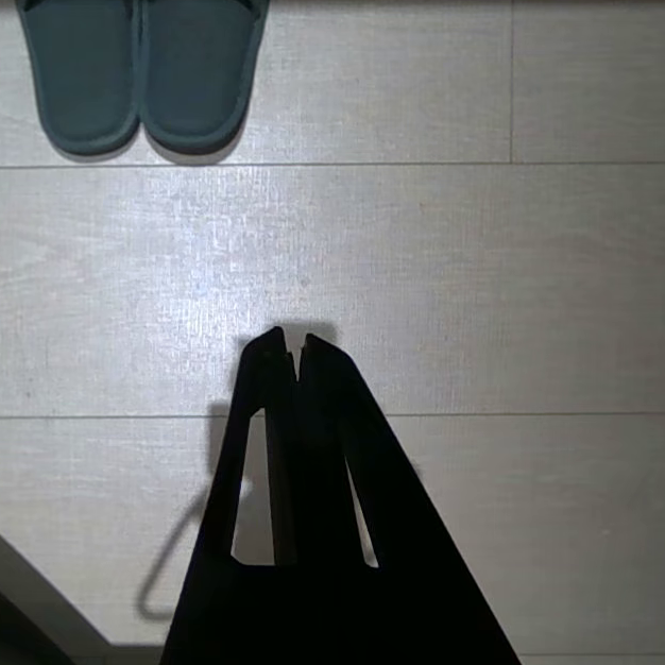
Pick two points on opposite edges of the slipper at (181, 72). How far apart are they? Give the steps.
Real size ≈ 8.3 cm
Edges: (142, 71), (253, 75)
Apparent size = √((253 − 142)² + (75 − 71)²) = 111 px
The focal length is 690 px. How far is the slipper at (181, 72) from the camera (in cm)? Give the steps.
Distance from the camera = focal length × real size / apparent size = 690 × 8.3 / 111 = 51.6 cm
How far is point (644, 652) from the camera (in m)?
0.554
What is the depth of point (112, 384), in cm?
54.4
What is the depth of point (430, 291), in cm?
53.8
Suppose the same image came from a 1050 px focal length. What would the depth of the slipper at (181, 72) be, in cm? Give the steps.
Distance from the camera = focal length × real size / apparent size = 1050 × 8.3 / 111 = 78.5 cm
